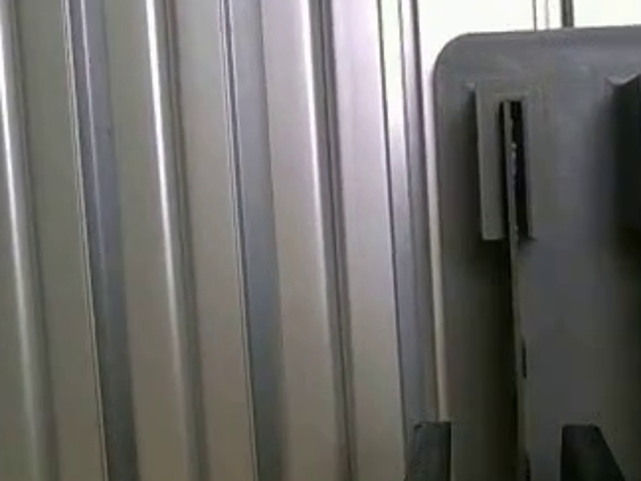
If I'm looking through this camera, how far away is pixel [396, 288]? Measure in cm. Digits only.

20.2

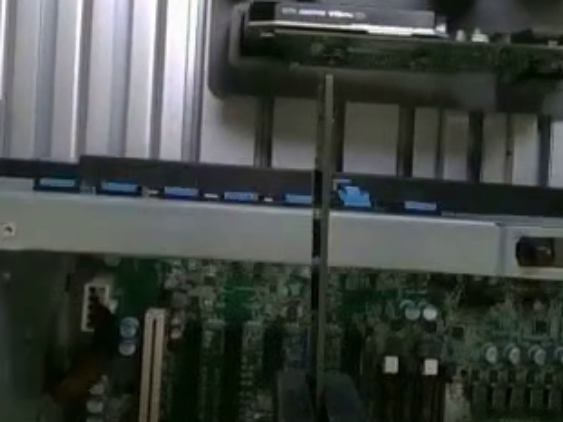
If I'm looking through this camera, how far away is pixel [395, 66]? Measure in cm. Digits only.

36.1

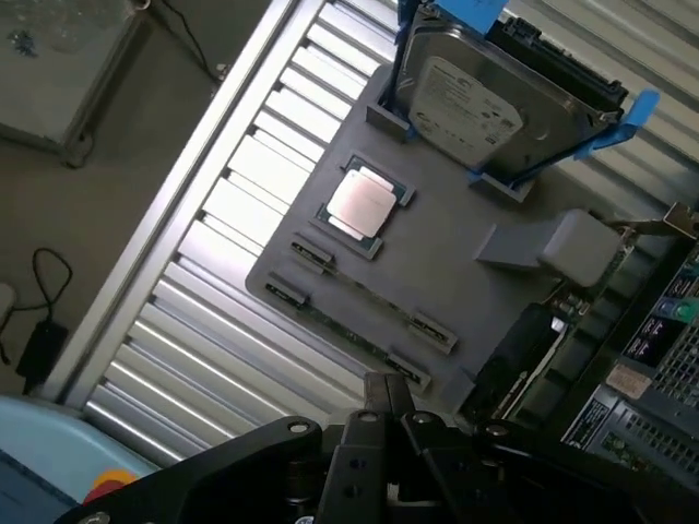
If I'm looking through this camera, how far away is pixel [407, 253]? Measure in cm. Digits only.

33.3

